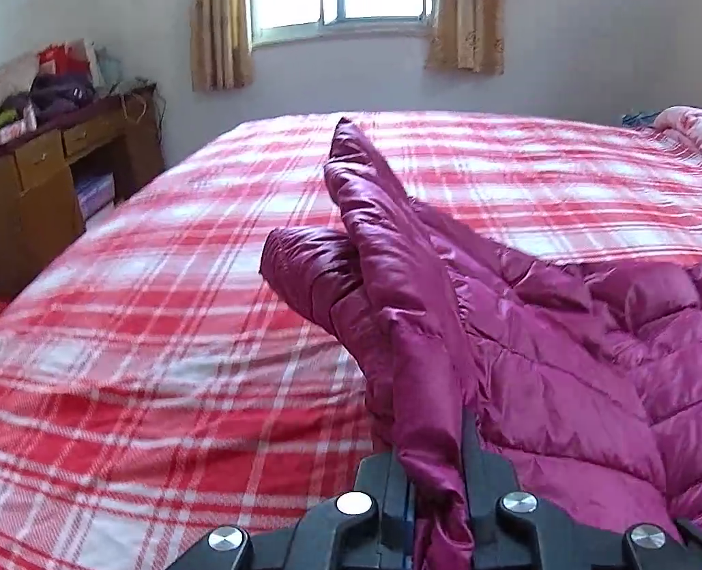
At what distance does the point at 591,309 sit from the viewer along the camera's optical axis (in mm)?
267

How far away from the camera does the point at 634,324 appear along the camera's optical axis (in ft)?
0.854

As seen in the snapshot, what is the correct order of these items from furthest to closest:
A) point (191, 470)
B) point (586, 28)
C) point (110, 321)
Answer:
point (586, 28) > point (110, 321) > point (191, 470)

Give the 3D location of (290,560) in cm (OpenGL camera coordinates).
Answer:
(-1.3, -4.7, -6.2)

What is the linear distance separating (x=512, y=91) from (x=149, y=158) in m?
1.946

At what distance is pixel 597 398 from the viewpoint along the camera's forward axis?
18.3 centimetres

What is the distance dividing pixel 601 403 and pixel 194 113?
2406mm

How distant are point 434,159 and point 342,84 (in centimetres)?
146.6

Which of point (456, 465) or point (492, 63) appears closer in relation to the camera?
point (456, 465)

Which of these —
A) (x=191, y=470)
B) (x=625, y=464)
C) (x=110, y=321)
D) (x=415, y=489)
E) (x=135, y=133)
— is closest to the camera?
(x=415, y=489)

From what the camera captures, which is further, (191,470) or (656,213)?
(656,213)

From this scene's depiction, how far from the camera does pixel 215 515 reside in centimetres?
20.9

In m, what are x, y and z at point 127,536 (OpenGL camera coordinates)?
(-0.142, -0.143, -0.193)

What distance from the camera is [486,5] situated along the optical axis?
1580 millimetres

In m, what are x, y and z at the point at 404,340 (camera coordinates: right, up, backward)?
(0.015, -0.016, -0.122)

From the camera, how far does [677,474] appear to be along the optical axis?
0.533 ft

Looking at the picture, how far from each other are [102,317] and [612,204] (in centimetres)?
68.9

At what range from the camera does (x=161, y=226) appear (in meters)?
0.587

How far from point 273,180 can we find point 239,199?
3.84 inches

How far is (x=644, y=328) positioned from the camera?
256 mm

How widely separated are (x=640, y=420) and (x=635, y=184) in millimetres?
625

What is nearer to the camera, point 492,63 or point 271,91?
point 492,63

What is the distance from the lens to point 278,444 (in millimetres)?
254
